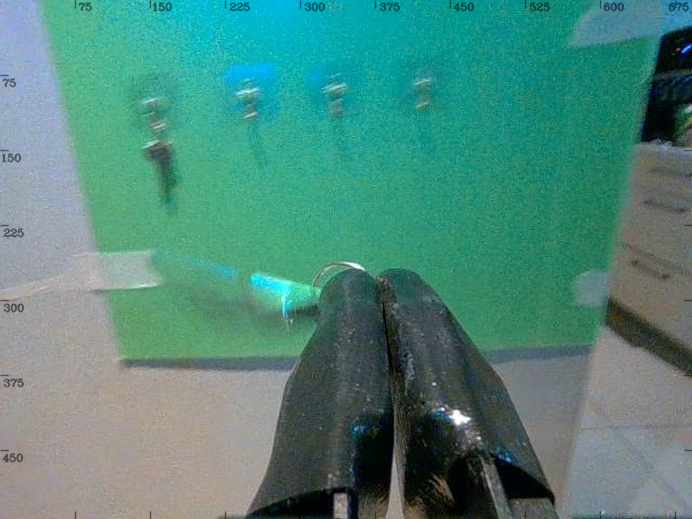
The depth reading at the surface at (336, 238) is 0.454m.
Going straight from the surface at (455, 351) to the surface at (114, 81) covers 0.451m.
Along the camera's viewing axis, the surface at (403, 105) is 0.415m out.
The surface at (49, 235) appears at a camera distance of 0.455m.
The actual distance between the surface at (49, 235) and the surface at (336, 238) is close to 0.301m.
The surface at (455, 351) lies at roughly 0.066m from the camera.
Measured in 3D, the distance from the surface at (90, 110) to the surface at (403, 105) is 0.299m.
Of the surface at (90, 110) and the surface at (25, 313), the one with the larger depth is the surface at (25, 313).
